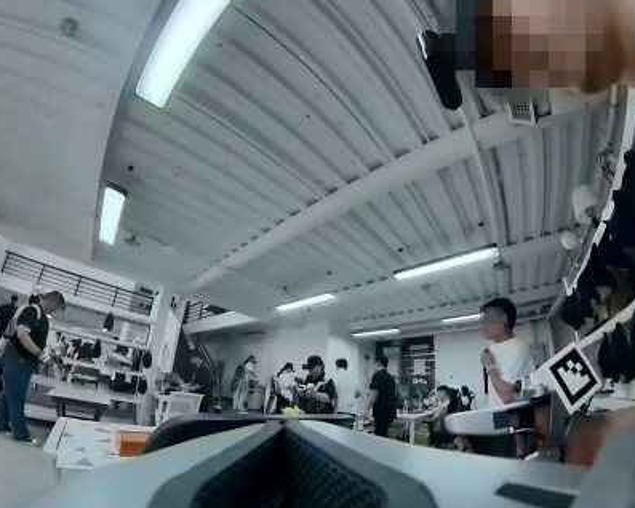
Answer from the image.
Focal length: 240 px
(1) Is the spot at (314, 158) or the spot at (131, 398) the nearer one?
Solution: spot at (314, 158)
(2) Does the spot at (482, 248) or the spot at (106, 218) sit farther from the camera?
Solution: spot at (482, 248)
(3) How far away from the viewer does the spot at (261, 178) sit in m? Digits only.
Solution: 2.20
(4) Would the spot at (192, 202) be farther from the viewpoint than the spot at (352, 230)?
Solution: no
